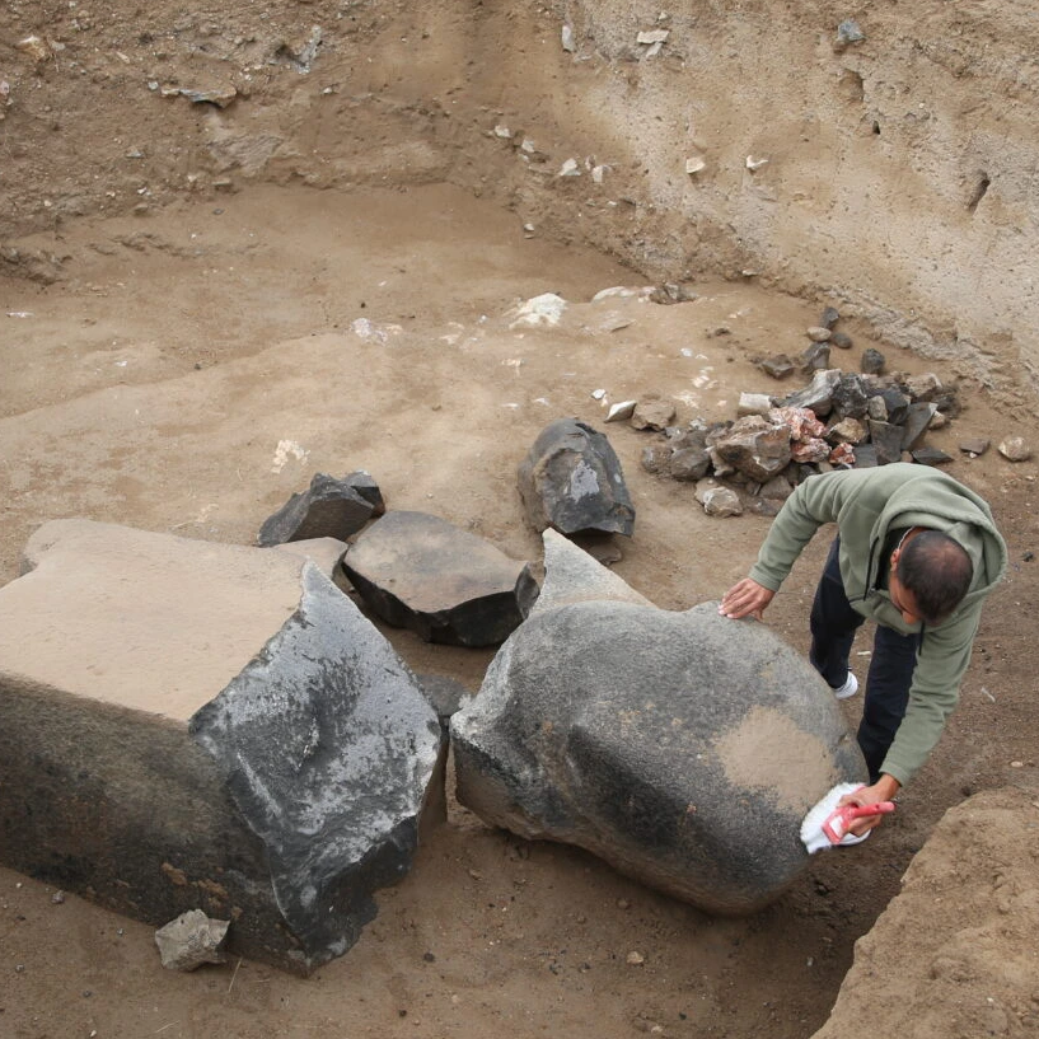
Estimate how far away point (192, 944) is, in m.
3.121
